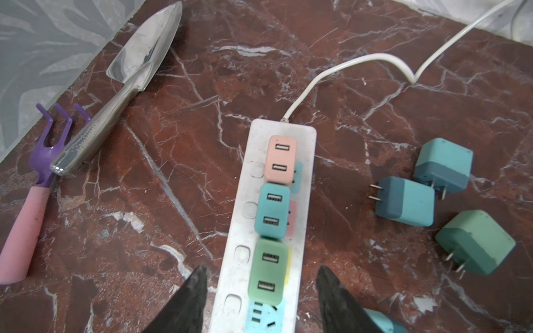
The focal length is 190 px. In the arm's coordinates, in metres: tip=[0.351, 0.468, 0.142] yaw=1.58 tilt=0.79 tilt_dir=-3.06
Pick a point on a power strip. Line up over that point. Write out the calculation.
Power strip: at (239, 230)
Where the gripper would land: (266, 261)
Error right in the image ≈ -0.030 m
Error up in the image ≈ 0.022 m
Image right, in the arm's axes = (cos(yaw), sin(yaw)) = (cos(1.58), sin(1.58)) = (-0.009, 1.000)
Image up, in the arm's axes = (-sin(yaw), cos(yaw)) = (-1.000, -0.009)
Move = error right × image right + error up × image up = -0.030 × (-0.009, 1.000) + 0.022 × (-1.000, -0.009) = (-0.022, -0.030) m
Target = tip + move = (0.351, 0.468) + (-0.022, -0.030) = (0.329, 0.438) m
Length of the move = √((-0.022)² + (-0.030)²) = 0.037 m
Lined up before the move (within 0.02 m)? 0.037 ≥ 0.02, so no
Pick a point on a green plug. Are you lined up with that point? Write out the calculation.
Green plug: at (267, 273)
Where the gripper would land: (266, 261)
Error right in the image ≈ 0.001 m
Error up in the image ≈ -0.008 m
Image right, in the arm's axes = (cos(yaw), sin(yaw)) = (cos(1.58), sin(1.58)) = (-0.009, 1.000)
Image up, in the arm's axes = (-sin(yaw), cos(yaw)) = (-1.000, -0.009)
Move = error right × image right + error up × image up = 0.001 × (-0.009, 1.000) + (-0.008) × (-1.000, -0.009) = (0.008, 0.001) m
Target = tip + move = (0.351, 0.468) + (0.008, 0.001) = (0.359, 0.469) m
Length of the move = √(0.008² + 0.001²) = 0.008 m
Lined up (within 0.02 m)? 0.008 < 0.02, so yes
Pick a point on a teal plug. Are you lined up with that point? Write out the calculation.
Teal plug: at (273, 210)
Where the gripper would land: (266, 261)
Error right in the image ≈ 0.005 m
Error up in the image ≈ 0.036 m
Image right, in the arm's axes = (cos(yaw), sin(yaw)) = (cos(1.58), sin(1.58)) = (-0.009, 1.000)
Image up, in the arm's axes = (-sin(yaw), cos(yaw)) = (-1.000, -0.009)
Move = error right × image right + error up × image up = 0.005 × (-0.009, 1.000) + 0.036 × (-1.000, -0.009) = (-0.036, 0.005) m
Target = tip + move = (0.351, 0.468) + (-0.036, 0.005) = (0.315, 0.473) m
Length of the move = √((-0.036)² + 0.005²) = 0.036 m
Lined up (within 0.02 m)? 0.036 ≥ 0.02, so no
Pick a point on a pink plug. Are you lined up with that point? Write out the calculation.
Pink plug: at (281, 160)
Where the gripper would land: (266, 261)
Error right in the image ≈ 0.014 m
Error up in the image ≈ 0.076 m
Image right, in the arm's axes = (cos(yaw), sin(yaw)) = (cos(1.58), sin(1.58)) = (-0.009, 1.000)
Image up, in the arm's axes = (-sin(yaw), cos(yaw)) = (-1.000, -0.009)
Move = error right × image right + error up × image up = 0.014 × (-0.009, 1.000) + 0.076 × (-1.000, -0.009) = (-0.076, 0.013) m
Target = tip + move = (0.351, 0.468) + (-0.076, 0.013) = (0.275, 0.481) m
Length of the move = √((-0.076)² + 0.013²) = 0.077 m
Lined up (within 0.02 m)? 0.077 ≥ 0.02, so no
